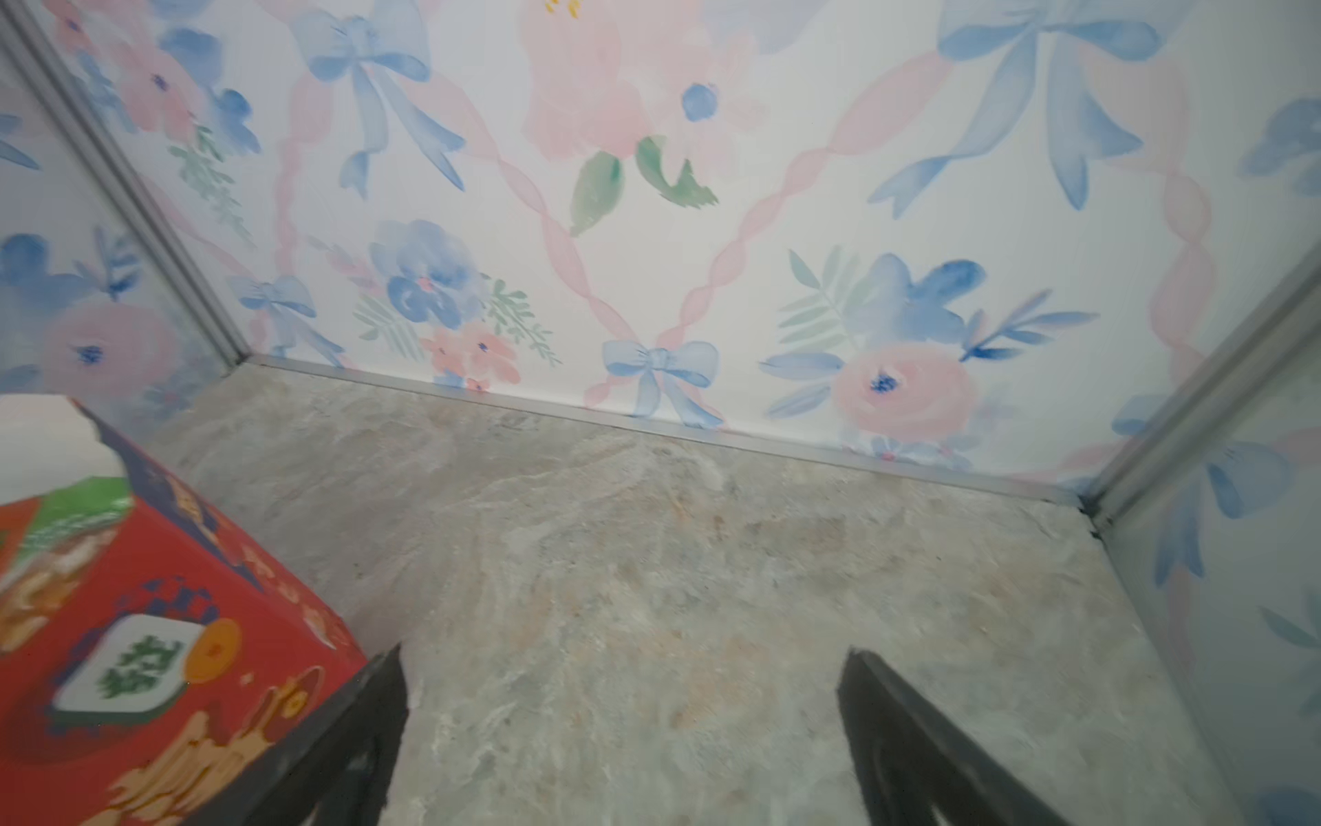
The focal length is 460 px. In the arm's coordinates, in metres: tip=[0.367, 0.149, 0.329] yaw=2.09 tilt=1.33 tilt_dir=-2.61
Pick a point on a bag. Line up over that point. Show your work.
Bag: pixel (143, 644)
Going straight down, the gripper lands: below the picture
Gap right in the picture: about -0.205 m
Gap up in the picture: about 0.052 m
Picture right, in the arm's axes = (cos(yaw), sin(yaw)) = (cos(2.09), sin(2.09)) = (-0.496, 0.868)
Picture up, in the arm's axes = (-sin(yaw), cos(yaw)) = (-0.868, -0.496)
Move = gap right * picture right + gap up * picture up = -0.205 * (-0.496, 0.868) + 0.052 * (-0.868, -0.496) = (0.057, -0.204) m
Goal = tip + move = (0.367, 0.149) + (0.057, -0.204) = (0.424, -0.055) m
Length of the move = sqrt(0.057^2 + (-0.204)^2) = 0.212 m
Lined up already (within 0.02 m)? 0.212 >= 0.02, so no
